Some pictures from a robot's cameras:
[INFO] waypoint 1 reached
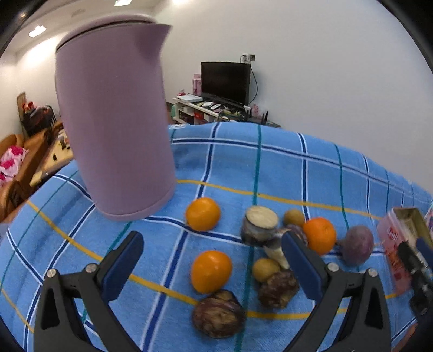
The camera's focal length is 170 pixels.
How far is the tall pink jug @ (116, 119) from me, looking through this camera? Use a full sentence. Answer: From the look of it, the tall pink jug @ (116, 119) is 12.4cm from the camera.
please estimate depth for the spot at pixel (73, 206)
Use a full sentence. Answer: Relative to the camera, the spot at pixel (73, 206) sits at a depth of 18.6cm.
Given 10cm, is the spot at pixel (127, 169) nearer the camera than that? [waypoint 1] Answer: No
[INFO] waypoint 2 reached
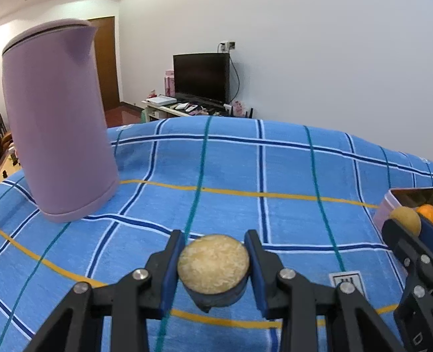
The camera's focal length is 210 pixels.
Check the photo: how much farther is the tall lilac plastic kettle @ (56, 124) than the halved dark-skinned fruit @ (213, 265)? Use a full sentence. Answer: The extra depth of the tall lilac plastic kettle @ (56, 124) over the halved dark-skinned fruit @ (213, 265) is 6.5cm.
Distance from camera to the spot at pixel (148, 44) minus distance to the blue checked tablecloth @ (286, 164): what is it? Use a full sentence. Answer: The extra depth of the spot at pixel (148, 44) over the blue checked tablecloth @ (286, 164) is 214.3cm.
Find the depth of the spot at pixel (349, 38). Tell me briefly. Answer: The spot at pixel (349, 38) sits 83.2cm from the camera.
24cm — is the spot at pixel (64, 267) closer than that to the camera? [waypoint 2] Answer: Yes
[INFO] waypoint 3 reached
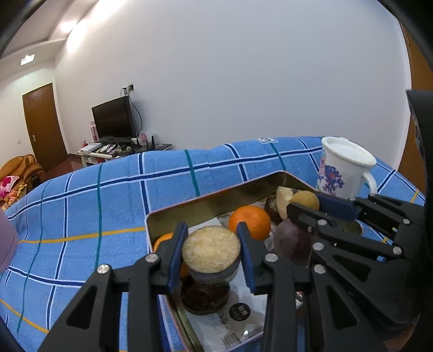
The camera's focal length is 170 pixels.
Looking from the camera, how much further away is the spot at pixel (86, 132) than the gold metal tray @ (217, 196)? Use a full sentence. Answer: The spot at pixel (86, 132) sits deeper in the scene than the gold metal tray @ (217, 196), by 193.3cm.
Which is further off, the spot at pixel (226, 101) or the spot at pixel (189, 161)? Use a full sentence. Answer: Of the spot at pixel (226, 101) and the spot at pixel (189, 161), the more remote from the camera is the spot at pixel (226, 101).
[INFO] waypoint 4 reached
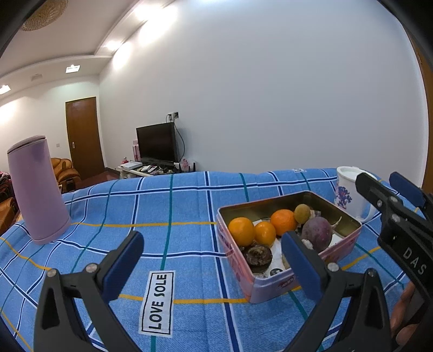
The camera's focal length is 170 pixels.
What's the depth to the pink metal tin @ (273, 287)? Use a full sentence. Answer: The pink metal tin @ (273, 287) lies at roughly 13.7cm from the camera.
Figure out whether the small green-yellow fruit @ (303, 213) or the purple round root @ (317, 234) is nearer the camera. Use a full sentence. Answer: The purple round root @ (317, 234) and the small green-yellow fruit @ (303, 213) differ in depth, and the closer of them is the purple round root.
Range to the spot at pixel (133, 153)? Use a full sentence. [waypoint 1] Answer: Seen from the camera, the spot at pixel (133, 153) lies at a depth of 15.3cm.
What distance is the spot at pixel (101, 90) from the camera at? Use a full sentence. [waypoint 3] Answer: The range from the camera to the spot at pixel (101, 90) is 152.1cm.
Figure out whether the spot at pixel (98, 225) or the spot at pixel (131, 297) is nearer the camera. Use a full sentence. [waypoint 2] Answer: Between the spot at pixel (131, 297) and the spot at pixel (98, 225), the one more in the foreground is the spot at pixel (131, 297).
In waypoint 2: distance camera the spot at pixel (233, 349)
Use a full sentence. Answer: Relative to the camera, the spot at pixel (233, 349) sits at a depth of 10.2cm.
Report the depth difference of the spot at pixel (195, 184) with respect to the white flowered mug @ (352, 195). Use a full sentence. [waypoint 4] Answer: Compared with the white flowered mug @ (352, 195), the spot at pixel (195, 184) is farther from the lens by 12.6cm.
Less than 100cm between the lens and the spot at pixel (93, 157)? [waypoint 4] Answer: No
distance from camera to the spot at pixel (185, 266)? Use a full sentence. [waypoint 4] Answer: The distance from the camera to the spot at pixel (185, 266) is 20.5cm.
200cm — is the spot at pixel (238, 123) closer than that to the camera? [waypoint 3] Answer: Yes
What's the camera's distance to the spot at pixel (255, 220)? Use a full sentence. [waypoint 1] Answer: From the lens, the spot at pixel (255, 220) is about 15.7cm away.
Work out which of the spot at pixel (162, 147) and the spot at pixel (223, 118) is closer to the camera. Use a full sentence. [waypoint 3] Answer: In the depth comparison of the spot at pixel (162, 147) and the spot at pixel (223, 118), the closer one is the spot at pixel (223, 118).
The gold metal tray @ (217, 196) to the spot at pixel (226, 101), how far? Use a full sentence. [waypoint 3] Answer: The direct distance between the gold metal tray @ (217, 196) and the spot at pixel (226, 101) works out to 110.0cm.
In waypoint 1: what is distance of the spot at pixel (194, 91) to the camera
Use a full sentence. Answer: From where the picture was taken, the spot at pixel (194, 91) is about 208.0cm away.
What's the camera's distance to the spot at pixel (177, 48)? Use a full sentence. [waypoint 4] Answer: From the look of it, the spot at pixel (177, 48) is 140.4cm from the camera.
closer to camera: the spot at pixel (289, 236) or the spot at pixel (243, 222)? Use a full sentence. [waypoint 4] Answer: Of the spot at pixel (243, 222) and the spot at pixel (289, 236), the one nearer the lens is the spot at pixel (289, 236).
